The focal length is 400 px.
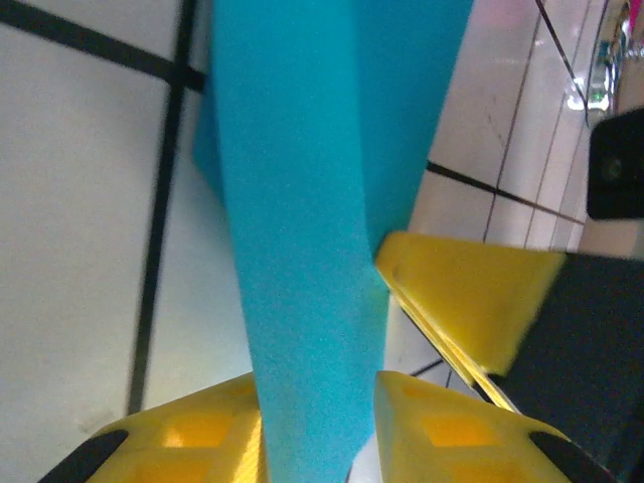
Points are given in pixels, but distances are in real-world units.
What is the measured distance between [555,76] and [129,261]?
297 mm

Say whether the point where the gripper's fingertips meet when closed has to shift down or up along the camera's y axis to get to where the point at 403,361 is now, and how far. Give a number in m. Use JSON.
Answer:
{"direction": "down", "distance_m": 0.021}

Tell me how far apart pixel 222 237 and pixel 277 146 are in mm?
25

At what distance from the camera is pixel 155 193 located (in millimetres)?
78

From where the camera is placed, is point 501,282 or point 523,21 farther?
point 523,21

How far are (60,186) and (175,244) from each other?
2.4cm

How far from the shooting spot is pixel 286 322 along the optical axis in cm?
10.9

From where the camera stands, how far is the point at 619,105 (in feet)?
1.20

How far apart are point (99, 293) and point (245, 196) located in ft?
0.12

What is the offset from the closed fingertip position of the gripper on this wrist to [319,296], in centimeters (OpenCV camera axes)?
(-0.2, -1.9, 2.5)

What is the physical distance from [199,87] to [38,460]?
0.255 feet

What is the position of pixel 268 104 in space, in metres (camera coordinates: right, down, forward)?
(-0.012, -0.032, 0.091)

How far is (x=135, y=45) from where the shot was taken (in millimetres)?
69

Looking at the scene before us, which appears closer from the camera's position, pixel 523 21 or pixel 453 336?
pixel 453 336

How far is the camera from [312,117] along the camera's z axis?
10.2 centimetres

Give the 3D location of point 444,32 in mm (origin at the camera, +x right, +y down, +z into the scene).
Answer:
(45, -76, 143)

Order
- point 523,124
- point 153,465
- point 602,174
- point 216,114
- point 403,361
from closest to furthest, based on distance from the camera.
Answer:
1. point 153,465
2. point 216,114
3. point 602,174
4. point 403,361
5. point 523,124

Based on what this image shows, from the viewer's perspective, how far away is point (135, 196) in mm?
76

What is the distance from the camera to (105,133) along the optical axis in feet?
0.23

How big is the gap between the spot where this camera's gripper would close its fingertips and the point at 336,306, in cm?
3.6

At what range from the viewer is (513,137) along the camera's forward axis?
0.23 m

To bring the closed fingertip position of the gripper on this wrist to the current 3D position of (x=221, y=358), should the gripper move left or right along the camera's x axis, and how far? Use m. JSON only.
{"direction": "left", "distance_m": 0.027}

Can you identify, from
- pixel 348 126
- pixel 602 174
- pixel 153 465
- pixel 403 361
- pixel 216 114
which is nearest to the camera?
pixel 153 465

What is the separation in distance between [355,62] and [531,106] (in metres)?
0.18

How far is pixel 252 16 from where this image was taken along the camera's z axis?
0.08 m

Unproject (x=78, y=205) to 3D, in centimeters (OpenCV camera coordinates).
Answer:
(-4.2, -0.7, 6.9)

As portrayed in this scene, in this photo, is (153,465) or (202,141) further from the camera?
(202,141)
